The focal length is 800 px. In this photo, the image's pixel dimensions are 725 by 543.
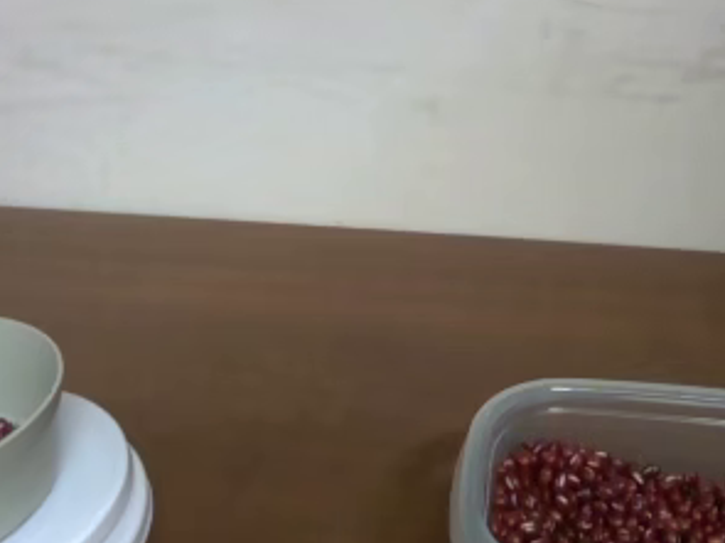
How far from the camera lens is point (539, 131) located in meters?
0.58

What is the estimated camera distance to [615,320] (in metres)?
0.50

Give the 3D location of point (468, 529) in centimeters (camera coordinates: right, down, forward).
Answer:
(3.3, 7.9, 23.9)

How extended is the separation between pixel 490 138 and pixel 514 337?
17.5 cm

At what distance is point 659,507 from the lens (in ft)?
0.94

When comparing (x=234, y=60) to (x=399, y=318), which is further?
(x=234, y=60)

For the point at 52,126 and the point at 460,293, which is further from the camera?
the point at 52,126

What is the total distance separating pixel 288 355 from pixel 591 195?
10.52 inches

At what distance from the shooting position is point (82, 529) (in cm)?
29.7

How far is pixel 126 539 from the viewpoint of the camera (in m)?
0.31

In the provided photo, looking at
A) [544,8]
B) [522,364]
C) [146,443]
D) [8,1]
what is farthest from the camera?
[8,1]

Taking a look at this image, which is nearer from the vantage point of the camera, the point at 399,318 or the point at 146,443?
the point at 146,443

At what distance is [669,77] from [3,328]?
1.451 ft

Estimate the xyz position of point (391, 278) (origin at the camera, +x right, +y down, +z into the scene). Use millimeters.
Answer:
(22, 6, 561)

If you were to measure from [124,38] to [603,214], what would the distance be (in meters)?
0.38

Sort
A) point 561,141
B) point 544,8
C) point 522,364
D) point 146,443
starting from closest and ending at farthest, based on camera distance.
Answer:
point 146,443 < point 522,364 < point 544,8 < point 561,141

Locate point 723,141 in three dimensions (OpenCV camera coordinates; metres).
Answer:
(0.259, -0.093, 0.553)

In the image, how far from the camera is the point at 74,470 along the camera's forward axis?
0.32 meters

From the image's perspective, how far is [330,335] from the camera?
49.2 cm

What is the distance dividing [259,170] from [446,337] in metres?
0.23

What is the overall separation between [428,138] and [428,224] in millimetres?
69

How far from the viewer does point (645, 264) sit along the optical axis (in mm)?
572

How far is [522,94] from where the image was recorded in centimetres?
57.1
